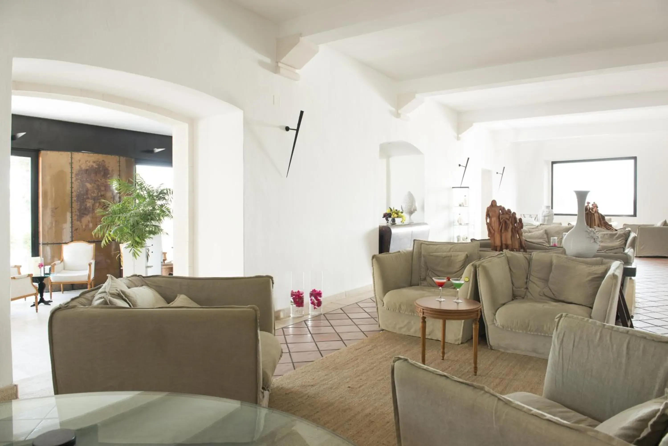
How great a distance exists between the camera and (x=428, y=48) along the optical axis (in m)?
6.12

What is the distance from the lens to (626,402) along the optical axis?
183 centimetres

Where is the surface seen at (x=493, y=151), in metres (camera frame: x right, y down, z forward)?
(4.36, -1.96, 12.61)

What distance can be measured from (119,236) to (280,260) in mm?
3267

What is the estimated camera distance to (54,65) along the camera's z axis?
342 centimetres

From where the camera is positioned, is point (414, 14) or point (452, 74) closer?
point (414, 14)

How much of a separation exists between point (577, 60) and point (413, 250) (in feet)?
12.2

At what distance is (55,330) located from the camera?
2.26 meters

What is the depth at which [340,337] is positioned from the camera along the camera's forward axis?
15.0 feet

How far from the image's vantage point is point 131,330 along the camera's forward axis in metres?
2.26

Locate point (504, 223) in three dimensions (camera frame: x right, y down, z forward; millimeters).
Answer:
(1824, 8, 4934)

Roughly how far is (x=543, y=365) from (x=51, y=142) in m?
8.02

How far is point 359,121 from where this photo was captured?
6793 millimetres

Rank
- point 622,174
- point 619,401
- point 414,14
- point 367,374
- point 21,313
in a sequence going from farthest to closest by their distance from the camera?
point 622,174, point 21,313, point 414,14, point 367,374, point 619,401

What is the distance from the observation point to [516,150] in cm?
1440

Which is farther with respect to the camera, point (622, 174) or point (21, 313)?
point (622, 174)

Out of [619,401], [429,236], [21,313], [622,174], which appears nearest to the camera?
[619,401]

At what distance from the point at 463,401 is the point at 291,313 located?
423 centimetres

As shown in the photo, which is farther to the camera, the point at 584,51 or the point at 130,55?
the point at 584,51

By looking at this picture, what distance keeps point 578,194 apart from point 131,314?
4.42m

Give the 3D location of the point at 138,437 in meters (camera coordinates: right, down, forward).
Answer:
(-0.63, 0.69, 1.47)

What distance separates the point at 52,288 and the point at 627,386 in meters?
8.67

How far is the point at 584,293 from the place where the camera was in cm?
400
